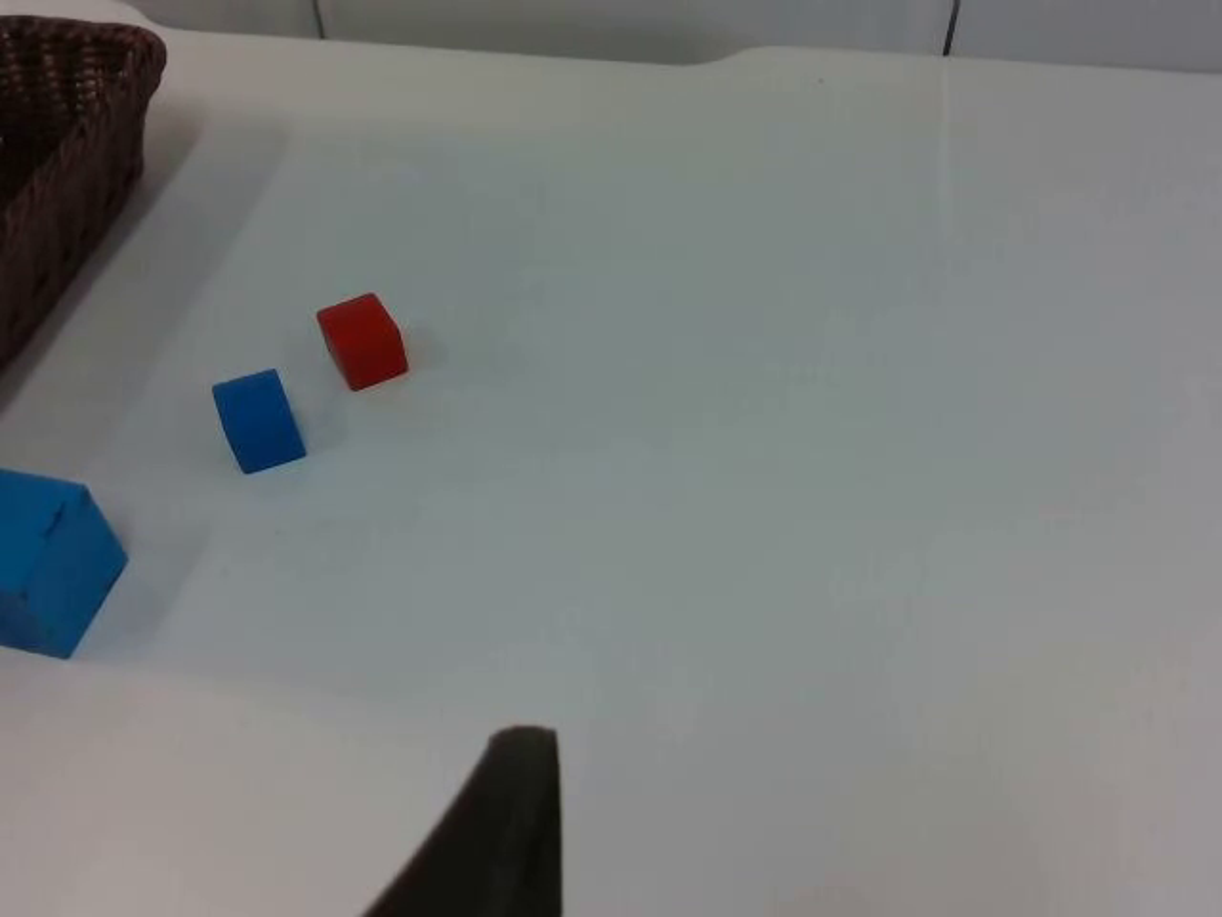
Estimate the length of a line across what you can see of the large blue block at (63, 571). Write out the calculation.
Physical size ≈ 6.8 cm
Edges: (63, 480), (63, 658)
Size in pixels = 658 - 480 = 178 px
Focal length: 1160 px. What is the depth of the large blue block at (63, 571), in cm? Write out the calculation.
Depth = focal length × physical size / size in pixels = 1160 × 6.8 / 178 = 44.3 cm
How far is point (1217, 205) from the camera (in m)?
0.62
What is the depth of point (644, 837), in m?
0.40
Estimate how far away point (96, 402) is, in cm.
54.1
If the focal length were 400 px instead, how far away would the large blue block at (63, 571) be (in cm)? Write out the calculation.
Depth = focal length × physical size / size in pixels = 400 × 6.8 / 178 = 15.3 cm
